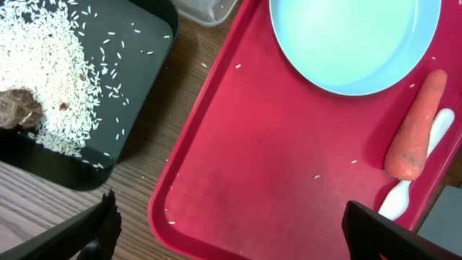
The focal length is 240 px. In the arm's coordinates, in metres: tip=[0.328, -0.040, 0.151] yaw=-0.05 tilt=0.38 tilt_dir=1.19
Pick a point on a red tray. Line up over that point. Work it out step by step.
Red tray: at (242, 206)
Where the gripper would land: (211, 148)
Offset right in the image ≈ 0.035 m
Offset up in the image ≈ -0.067 m
Image right, in the arm's axes = (cos(yaw), sin(yaw)) = (cos(-0.05), sin(-0.05)) = (0.999, -0.050)
Image up, in the arm's axes = (-sin(yaw), cos(yaw)) = (0.050, 0.999)
Move = offset right · image right + offset up · image up = 0.035 · (0.999, -0.050) + (-0.067) · (0.050, 0.999) = (0.032, -0.069) m
New position = tip + move = (0.328, -0.040) + (0.032, -0.069) = (0.360, -0.109) m
Distance to move = √(0.032² + (-0.069)²) = 0.076 m
Lined up already (within 0.02 m)? 0.076 ≥ 0.02, so no
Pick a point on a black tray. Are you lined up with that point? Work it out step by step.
Black tray: at (153, 14)
Where the gripper would land: (211, 148)
Offset right in the image ≈ -0.057 m
Offset up in the image ≈ 0.134 m
Image right, in the arm's axes = (cos(yaw), sin(yaw)) = (cos(-0.05), sin(-0.05)) = (0.999, -0.050)
Image up, in the arm's axes = (-sin(yaw), cos(yaw)) = (0.050, 0.999)
Move = offset right · image right + offset up · image up = -0.057 · (0.999, -0.050) + 0.134 · (0.050, 0.999) = (-0.050, 0.137) m
New position = tip + move = (0.328, -0.040) + (-0.050, 0.137) = (0.278, 0.097) m
Distance to move = √((-0.050)² + 0.137²) = 0.146 m
Lined up (within 0.02 m)? 0.146 ≥ 0.02, so no
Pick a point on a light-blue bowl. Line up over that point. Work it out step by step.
Light-blue bowl: at (355, 42)
Where the gripper would land: (211, 148)
Offset right in the image ≈ 0.159 m
Offset up in the image ≈ 0.117 m
Image right, in the arm's axes = (cos(yaw), sin(yaw)) = (cos(-0.05), sin(-0.05)) = (0.999, -0.050)
Image up, in the arm's axes = (-sin(yaw), cos(yaw)) = (0.050, 0.999)
Move = offset right · image right + offset up · image up = 0.159 · (0.999, -0.050) + 0.117 · (0.050, 0.999) = (0.165, 0.109) m
New position = tip + move = (0.328, -0.040) + (0.165, 0.109) = (0.493, 0.069) m
Distance to move = √(0.165² + 0.109²) = 0.198 m
Lined up already (within 0.02 m)? 0.198 ≥ 0.02, so no
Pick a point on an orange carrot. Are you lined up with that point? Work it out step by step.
Orange carrot: at (406, 154)
Where the gripper would land: (211, 148)
Offset right in the image ≈ 0.209 m
Offset up in the image ≈ -0.005 m
Image right, in the arm's axes = (cos(yaw), sin(yaw)) = (cos(-0.05), sin(-0.05)) = (0.999, -0.050)
Image up, in the arm's axes = (-sin(yaw), cos(yaw)) = (0.050, 0.999)
Move = offset right · image right + offset up · image up = 0.209 · (0.999, -0.050) + (-0.005) · (0.050, 0.999) = (0.209, -0.015) m
New position = tip + move = (0.328, -0.040) + (0.209, -0.015) = (0.537, -0.055) m
Distance to move = √(0.209² + (-0.015)²) = 0.210 m
Lined up (within 0.02 m)? 0.210 ≥ 0.02, so no
